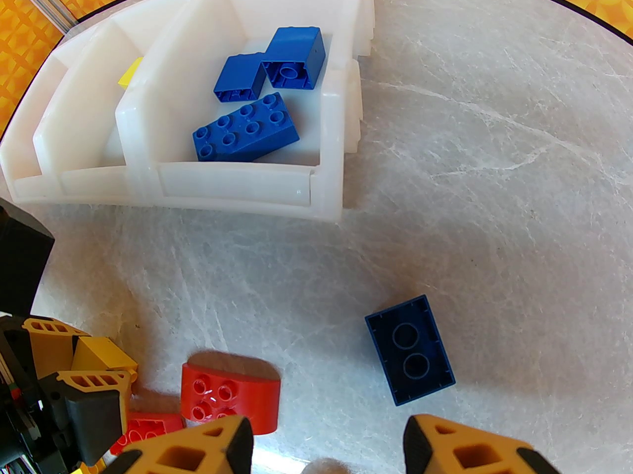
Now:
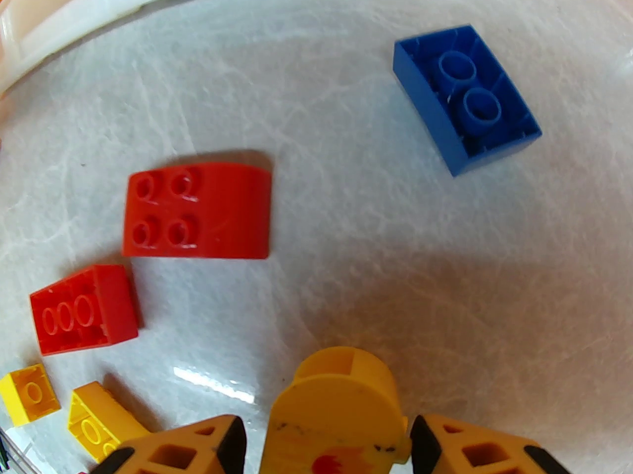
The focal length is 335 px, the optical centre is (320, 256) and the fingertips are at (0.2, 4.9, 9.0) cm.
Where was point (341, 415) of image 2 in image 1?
out of view
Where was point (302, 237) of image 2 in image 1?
[298, 422]
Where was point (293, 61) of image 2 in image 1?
[298, 296]
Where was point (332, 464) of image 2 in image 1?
out of view
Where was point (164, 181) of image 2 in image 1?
[213, 387]
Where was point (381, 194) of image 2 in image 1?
[348, 403]
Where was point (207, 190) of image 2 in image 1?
[241, 398]
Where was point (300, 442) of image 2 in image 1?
out of view
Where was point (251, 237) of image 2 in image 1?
[266, 422]
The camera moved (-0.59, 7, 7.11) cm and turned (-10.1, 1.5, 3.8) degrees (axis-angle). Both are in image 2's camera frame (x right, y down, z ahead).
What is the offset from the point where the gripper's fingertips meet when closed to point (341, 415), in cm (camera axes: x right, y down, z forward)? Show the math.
Same point in image 1: out of view, so can't triangulate
Estimated depth ≈ 8.0 cm
Right of the camera ≈ 0.5 cm
Down from the camera ≈ 4.2 cm
From the fingertips = (right, down, depth) - fingertips = (0.5, 4.2, 8.0) - (0.2, 4.9, 9.0) = (0.3, -0.7, -1.0) cm
Between the fingers? maybe
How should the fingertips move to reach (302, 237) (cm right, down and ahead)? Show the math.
Same point in image 1: (298, 422)
Lens distortion: too large to triangulate
Estimated depth ≈ 11.6 cm
Right of the camera = (x - centre x) × depth / focal length = (302 - 320) × 11.6 / 335 = -0.6 cm
Down from the camera = (y - centre y) × depth / focal length = (237 - 256) × 11.6 / 335 = -0.7 cm
From the fingertips = (right, down, depth) - fingertips = (-0.6, -0.7, 11.6) - (0.2, 4.9, 9.0) = (-0.8, -5.6, 2.6) cm
Between the fingers? no
